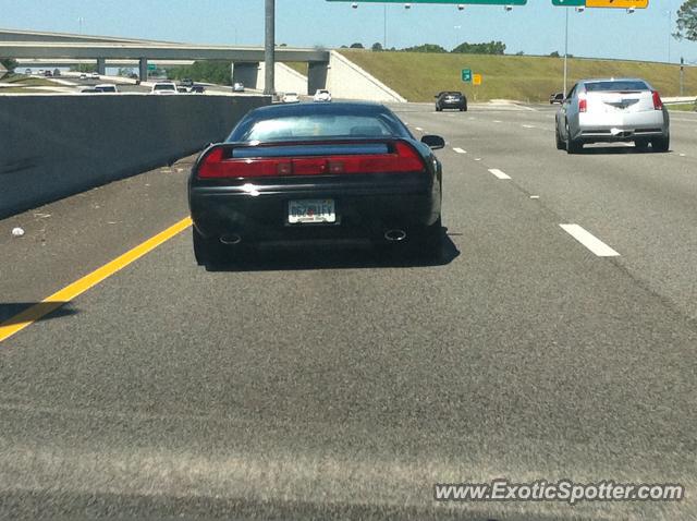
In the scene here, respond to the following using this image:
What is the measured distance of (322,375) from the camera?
5.63 metres

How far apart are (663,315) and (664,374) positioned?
1493 mm

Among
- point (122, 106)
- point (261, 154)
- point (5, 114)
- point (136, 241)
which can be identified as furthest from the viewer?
point (122, 106)

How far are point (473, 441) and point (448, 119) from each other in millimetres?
51008

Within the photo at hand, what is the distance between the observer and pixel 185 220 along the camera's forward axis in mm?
12719

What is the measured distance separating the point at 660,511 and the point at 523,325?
3023 mm

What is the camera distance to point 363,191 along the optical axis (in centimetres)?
854

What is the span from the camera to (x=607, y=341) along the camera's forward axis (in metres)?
6.29

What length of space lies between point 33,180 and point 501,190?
608 centimetres

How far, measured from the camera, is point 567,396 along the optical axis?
5.19 metres

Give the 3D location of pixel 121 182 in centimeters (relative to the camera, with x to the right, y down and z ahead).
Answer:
(-338, -116, 1761)

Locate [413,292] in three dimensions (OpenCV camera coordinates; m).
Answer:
(0.43, 0.22, 7.93)

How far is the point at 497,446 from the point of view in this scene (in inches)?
177

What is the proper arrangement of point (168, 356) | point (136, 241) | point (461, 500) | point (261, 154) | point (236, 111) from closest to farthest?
point (461, 500) < point (168, 356) < point (261, 154) < point (136, 241) < point (236, 111)

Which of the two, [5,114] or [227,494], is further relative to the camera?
[5,114]

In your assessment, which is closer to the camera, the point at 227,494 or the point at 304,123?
the point at 227,494

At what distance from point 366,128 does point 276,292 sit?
1873 millimetres

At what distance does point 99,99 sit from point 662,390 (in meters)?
13.2

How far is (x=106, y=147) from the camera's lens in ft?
57.5

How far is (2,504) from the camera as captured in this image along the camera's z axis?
3.90 meters

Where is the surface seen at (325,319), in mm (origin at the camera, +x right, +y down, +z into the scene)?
(-139, 353, 7035)

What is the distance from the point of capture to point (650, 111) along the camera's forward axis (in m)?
23.2
